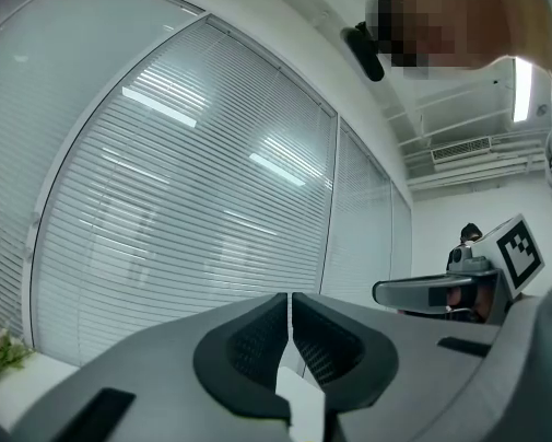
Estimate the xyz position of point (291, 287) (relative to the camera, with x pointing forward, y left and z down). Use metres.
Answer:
(0.679, -0.063, 0.285)

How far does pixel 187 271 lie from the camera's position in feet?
1.515

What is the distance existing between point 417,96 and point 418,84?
172mm

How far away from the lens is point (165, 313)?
40.7 cm

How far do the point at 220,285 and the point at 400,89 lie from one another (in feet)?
8.902

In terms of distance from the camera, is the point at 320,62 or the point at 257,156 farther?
the point at 320,62

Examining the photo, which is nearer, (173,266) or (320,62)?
(173,266)

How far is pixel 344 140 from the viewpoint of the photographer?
105.9 cm

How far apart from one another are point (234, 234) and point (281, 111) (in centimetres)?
65.1

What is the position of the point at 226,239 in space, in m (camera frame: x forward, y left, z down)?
(0.543, 0.165, 0.061)

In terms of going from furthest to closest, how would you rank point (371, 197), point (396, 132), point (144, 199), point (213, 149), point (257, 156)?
1. point (396, 132)
2. point (371, 197)
3. point (257, 156)
4. point (213, 149)
5. point (144, 199)

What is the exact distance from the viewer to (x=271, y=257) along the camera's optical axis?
637mm

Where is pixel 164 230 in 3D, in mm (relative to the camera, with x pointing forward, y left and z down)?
(435, 323, 29)

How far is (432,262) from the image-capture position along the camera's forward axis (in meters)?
1.924

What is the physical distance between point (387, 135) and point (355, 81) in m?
0.836

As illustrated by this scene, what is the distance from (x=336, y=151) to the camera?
3.139ft

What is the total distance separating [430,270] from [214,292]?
2.997m

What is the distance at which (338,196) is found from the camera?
0.926m

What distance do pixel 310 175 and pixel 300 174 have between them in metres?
0.078

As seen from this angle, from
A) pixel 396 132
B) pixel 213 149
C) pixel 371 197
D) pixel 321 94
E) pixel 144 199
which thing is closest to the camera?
pixel 144 199

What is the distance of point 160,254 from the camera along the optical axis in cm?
42.2

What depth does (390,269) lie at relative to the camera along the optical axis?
1416 millimetres

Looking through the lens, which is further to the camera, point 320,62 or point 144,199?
point 320,62
